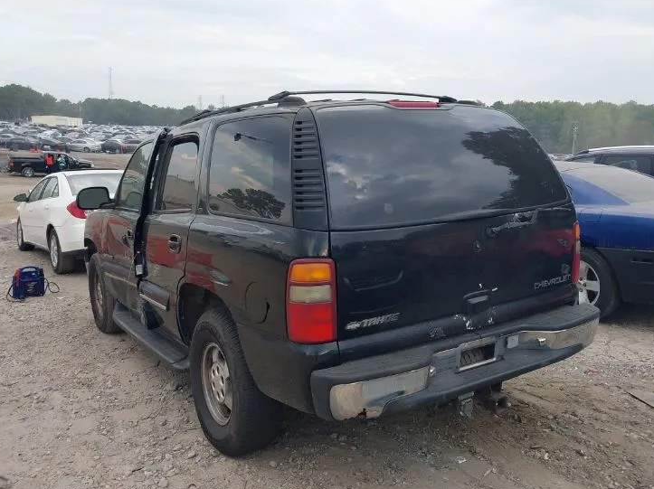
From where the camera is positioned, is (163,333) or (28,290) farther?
(28,290)

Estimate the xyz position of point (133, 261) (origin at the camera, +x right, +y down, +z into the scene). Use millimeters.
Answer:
(-1503, 133, 4561)

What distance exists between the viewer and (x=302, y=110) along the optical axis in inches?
116

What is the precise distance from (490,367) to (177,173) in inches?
96.6

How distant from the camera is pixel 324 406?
2674 mm

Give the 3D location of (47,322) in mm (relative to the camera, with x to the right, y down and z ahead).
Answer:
(-2989, 831, 6309)

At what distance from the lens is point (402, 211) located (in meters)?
2.86

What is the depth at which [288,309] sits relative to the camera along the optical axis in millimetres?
2724

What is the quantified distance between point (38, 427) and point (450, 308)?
2.88 meters

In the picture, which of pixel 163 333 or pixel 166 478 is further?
pixel 163 333

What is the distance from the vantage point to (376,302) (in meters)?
2.76

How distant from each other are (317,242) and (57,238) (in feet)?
23.1

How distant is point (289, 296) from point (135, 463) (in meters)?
1.61

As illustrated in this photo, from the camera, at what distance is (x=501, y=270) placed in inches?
124

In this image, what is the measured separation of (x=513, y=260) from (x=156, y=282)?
2450 mm

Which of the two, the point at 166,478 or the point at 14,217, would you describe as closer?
the point at 166,478

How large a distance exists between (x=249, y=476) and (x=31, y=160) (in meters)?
30.3

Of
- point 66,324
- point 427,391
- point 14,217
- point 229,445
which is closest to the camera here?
point 427,391

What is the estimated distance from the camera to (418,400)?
2.76m

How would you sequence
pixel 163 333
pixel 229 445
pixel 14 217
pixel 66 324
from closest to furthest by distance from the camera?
pixel 229 445, pixel 163 333, pixel 66 324, pixel 14 217

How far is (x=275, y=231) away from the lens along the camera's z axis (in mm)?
2857

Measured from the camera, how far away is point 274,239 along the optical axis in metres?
2.83

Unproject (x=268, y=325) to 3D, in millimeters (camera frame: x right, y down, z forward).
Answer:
(-288, 399, 2874)
